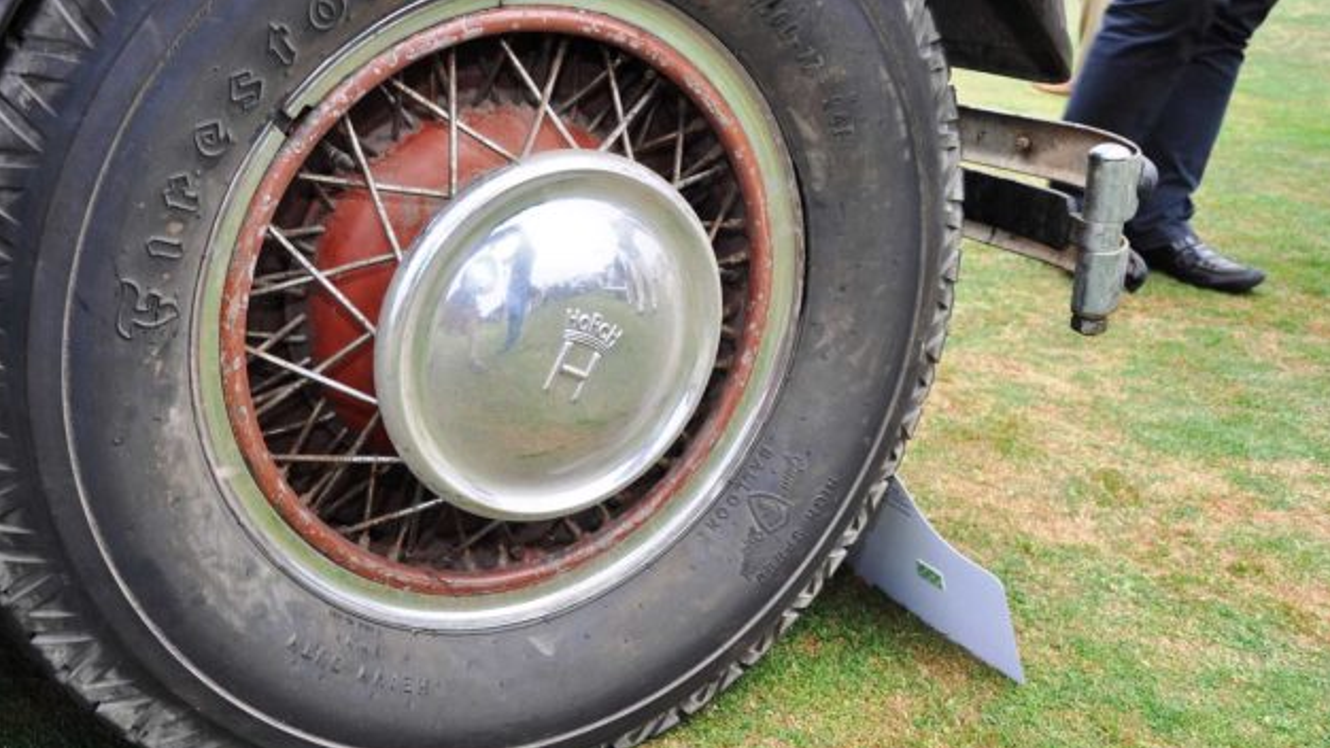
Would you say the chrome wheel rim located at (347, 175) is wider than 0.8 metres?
No.
